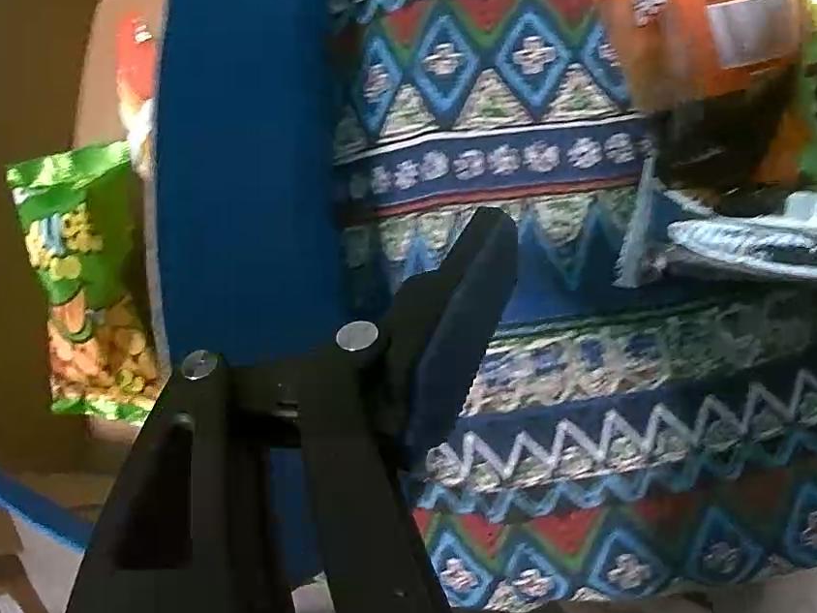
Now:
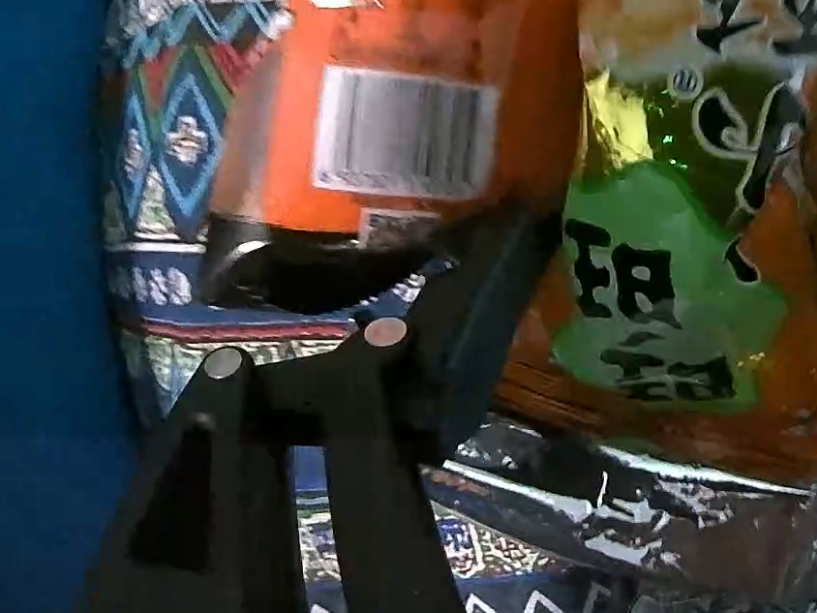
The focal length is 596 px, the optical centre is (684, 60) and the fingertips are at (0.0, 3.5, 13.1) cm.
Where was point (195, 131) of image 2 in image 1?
[451, 53]
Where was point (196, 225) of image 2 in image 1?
[457, 116]
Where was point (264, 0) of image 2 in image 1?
out of view
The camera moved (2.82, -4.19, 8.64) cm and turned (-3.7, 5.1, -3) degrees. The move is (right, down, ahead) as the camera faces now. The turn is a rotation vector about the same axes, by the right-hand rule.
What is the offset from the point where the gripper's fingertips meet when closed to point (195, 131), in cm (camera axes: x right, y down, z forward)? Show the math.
In image 1: (451, 53)
Lens distortion: too large to triangulate
Estimated depth ≈ 12.5 cm
Right of the camera ≈ -13.9 cm
Down from the camera ≈ 2.0 cm
From the fingertips = (right, down, depth) - fingertips = (-13.9, 2.0, 12.5) - (0.0, 3.5, 13.1) = (-13.9, -1.5, -0.6) cm
Between the fingers? no
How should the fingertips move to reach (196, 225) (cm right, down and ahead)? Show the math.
In image 1: (457, 116)
Lens distortion: too large to triangulate
Estimated depth ≈ 11.8 cm
Right of the camera ≈ -13.4 cm
Down from the camera ≈ 4.5 cm
From the fingertips = (right, down, depth) - fingertips = (-13.4, 4.5, 11.8) - (0.0, 3.5, 13.1) = (-13.4, 1.0, -1.3) cm
Between the fingers? no
